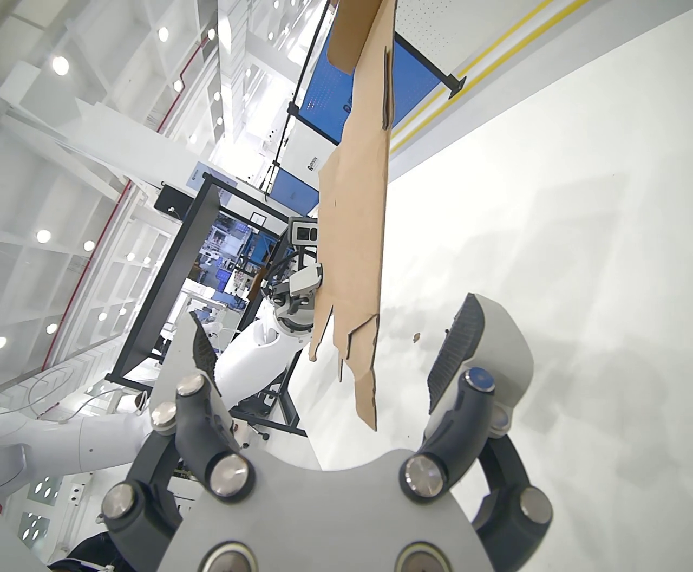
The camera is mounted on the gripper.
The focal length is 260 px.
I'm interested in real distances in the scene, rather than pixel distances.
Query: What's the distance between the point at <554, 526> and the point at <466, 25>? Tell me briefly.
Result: Just about 1.9 m.
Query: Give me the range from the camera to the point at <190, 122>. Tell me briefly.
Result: Depth: 4.5 m.
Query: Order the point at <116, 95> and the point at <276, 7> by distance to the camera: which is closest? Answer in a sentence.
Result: The point at <116, 95> is closer to the camera.
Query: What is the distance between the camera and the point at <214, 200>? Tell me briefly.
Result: 1.0 m from the camera.
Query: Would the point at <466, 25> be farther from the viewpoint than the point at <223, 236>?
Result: No.
